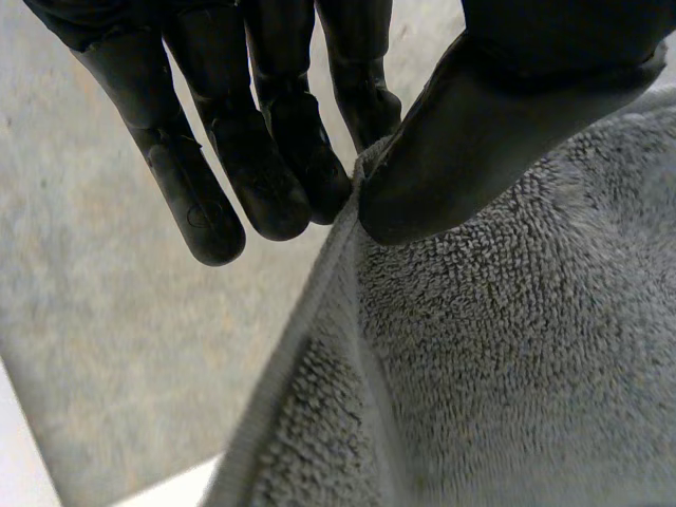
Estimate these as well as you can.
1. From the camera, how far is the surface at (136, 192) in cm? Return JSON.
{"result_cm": 61.4}
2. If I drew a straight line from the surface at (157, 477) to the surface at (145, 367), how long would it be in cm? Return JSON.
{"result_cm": 16.8}
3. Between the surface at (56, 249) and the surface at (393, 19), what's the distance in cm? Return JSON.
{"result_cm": 66.6}
